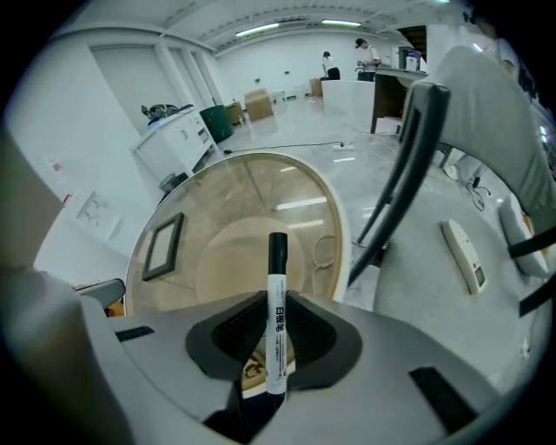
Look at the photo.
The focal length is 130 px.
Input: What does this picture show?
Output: A gripper holds a white marker with a black cap above a round glass table in a bright, white-walled room, with chairs nearby and people in the background.
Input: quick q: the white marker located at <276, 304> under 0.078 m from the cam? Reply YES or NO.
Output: NO
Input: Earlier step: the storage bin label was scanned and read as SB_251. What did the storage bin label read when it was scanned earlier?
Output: SB_251
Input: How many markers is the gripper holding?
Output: The gripper is holding one marker.
